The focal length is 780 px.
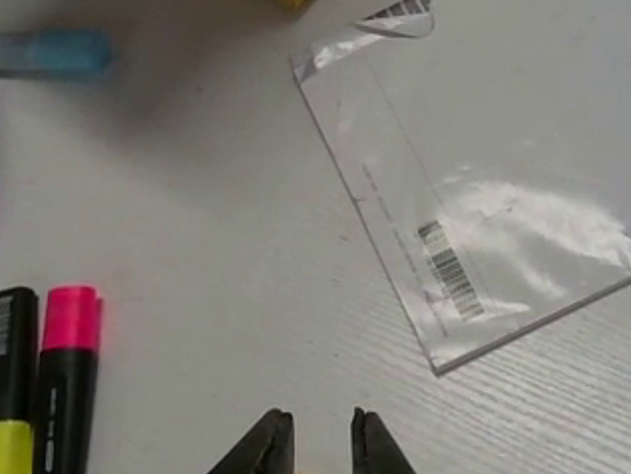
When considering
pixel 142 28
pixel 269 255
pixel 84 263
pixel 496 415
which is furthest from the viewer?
pixel 142 28

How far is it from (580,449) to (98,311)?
0.242 metres

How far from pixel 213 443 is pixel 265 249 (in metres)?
0.096

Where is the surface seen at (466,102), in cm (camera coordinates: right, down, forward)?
(7.2, -6.2, 37.7)

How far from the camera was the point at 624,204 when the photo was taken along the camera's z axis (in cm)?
33.2

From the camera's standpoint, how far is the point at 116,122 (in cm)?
44.9

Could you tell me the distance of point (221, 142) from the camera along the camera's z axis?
0.419 meters

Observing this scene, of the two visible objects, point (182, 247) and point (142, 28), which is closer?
point (182, 247)

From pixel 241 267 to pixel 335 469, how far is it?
0.111 metres

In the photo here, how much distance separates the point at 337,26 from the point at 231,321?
0.552 feet

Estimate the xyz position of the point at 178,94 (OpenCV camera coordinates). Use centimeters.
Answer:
(-7.4, -7.6, 44.3)

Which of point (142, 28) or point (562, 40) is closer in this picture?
point (562, 40)

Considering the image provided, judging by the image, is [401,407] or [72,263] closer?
[401,407]

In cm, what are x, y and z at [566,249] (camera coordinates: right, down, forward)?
(10.8, 0.6, 33.2)

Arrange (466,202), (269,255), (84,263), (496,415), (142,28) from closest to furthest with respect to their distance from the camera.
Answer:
(496,415), (466,202), (269,255), (84,263), (142,28)

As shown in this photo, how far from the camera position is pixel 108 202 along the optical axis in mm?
427

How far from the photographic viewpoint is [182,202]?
411mm

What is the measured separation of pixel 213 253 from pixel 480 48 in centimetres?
16.3

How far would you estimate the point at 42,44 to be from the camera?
47.0 centimetres

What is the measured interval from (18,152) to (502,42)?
274 mm

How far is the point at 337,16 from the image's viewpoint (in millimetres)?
431

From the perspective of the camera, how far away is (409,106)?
38.6cm

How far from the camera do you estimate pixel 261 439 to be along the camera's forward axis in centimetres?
12.5
